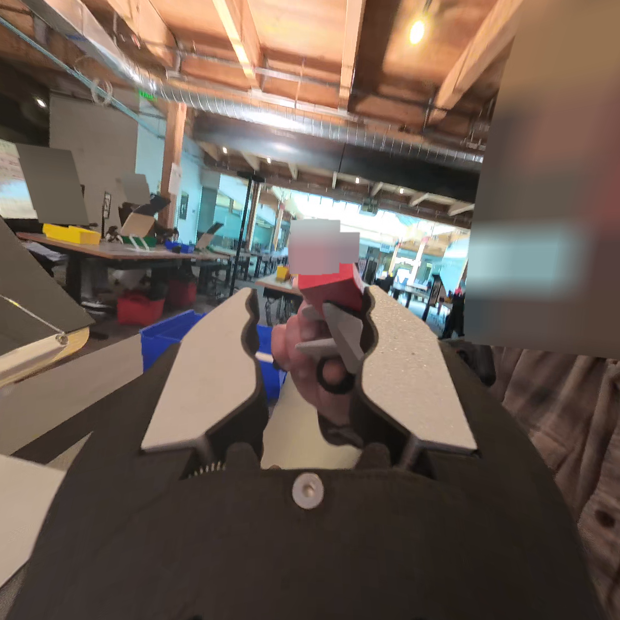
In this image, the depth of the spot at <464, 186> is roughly 13.2 ft.
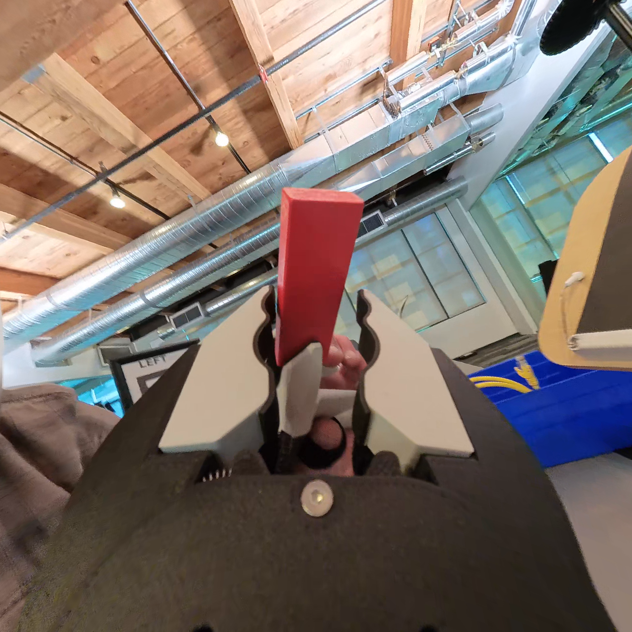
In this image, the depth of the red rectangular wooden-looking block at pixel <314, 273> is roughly 0.4 ft.
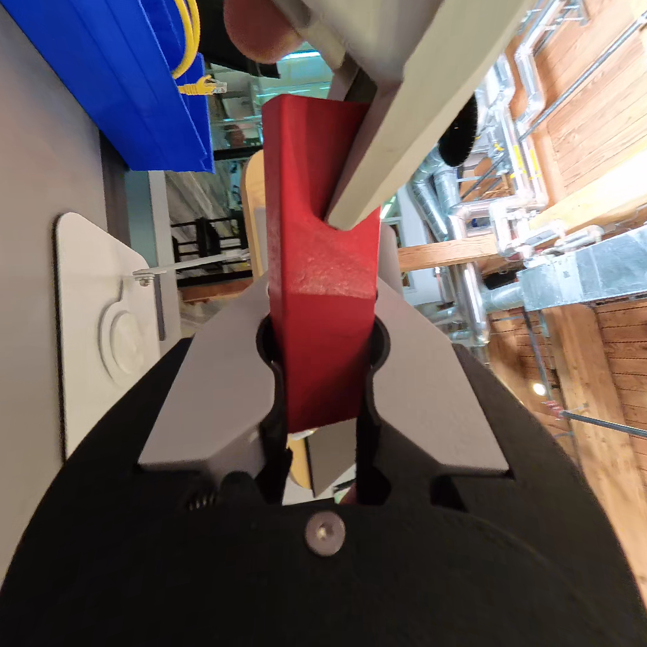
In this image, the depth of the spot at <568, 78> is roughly 8.8 ft.
